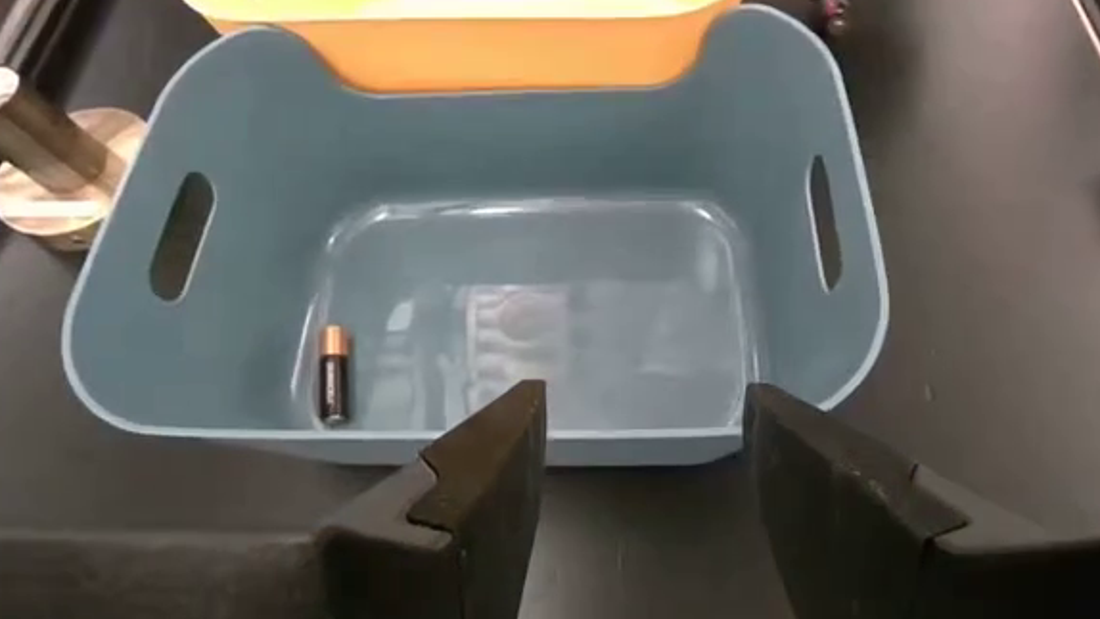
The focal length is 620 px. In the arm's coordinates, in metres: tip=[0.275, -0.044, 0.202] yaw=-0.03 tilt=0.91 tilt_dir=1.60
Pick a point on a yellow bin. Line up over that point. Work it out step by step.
Yellow bin: pixel (424, 22)
Going straight down, the gripper lands at: (648, 584)
Error right in the image ≈ -0.087 m
Error up in the image ≈ 0.210 m
Image right, in the arm's axes = (cos(yaw), sin(yaw)) = (cos(-0.03), sin(-0.03)) = (1.000, -0.030)
Image up, in the arm's axes = (-sin(yaw), cos(yaw)) = (0.030, 1.000)
Move = error right * image right + error up * image up = -0.087 * (1.000, -0.030) + 0.210 * (0.030, 1.000) = (-0.081, 0.213) m
Target = tip + move = (0.275, -0.044) + (-0.081, 0.213) = (0.194, 0.169) m
Length of the move = sqrt((-0.081)^2 + 0.213^2) = 0.228 m
Lined up to begin with (within 0.02 m)? 0.228 >= 0.02, so no
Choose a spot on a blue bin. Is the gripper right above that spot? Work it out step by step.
Blue bin: pixel (560, 236)
Going straight down, the gripper lands at: (648, 584)
Error right in the image ≈ -0.041 m
Error up in the image ≈ 0.184 m
Image right, in the arm's axes = (cos(yaw), sin(yaw)) = (cos(-0.03), sin(-0.03)) = (1.000, -0.030)
Image up, in the arm's axes = (-sin(yaw), cos(yaw)) = (0.030, 1.000)
Move = error right * image right + error up * image up = -0.041 * (1.000, -0.030) + 0.184 * (0.030, 1.000) = (-0.035, 0.185) m
Target = tip + move = (0.275, -0.044) + (-0.035, 0.185) = (0.240, 0.141) m
Length of the move = sqrt((-0.035)^2 + 0.185^2) = 0.188 m
Lined up (within 0.02 m)? 0.188 >= 0.02, so no
